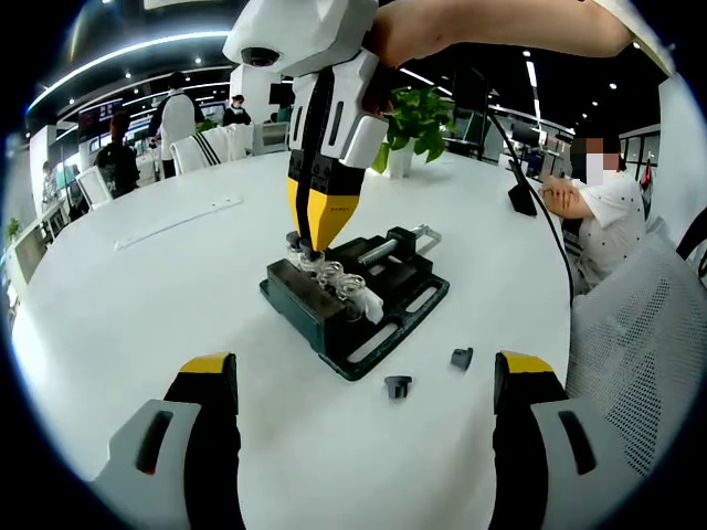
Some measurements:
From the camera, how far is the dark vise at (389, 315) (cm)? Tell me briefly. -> 20.2 cm from the camera.
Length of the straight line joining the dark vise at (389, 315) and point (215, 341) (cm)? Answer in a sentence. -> The distance is about 15.5 cm.
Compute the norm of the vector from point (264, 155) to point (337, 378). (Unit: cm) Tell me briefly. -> About 110.0 cm.
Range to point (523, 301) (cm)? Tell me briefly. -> About 23.3 cm from the camera.
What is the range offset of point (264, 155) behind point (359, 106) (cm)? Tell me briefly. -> Looks like 86.7 cm.
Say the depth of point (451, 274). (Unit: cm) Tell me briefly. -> Roughly 27.2 cm from the viewpoint.
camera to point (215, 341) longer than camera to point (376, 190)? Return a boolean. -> False
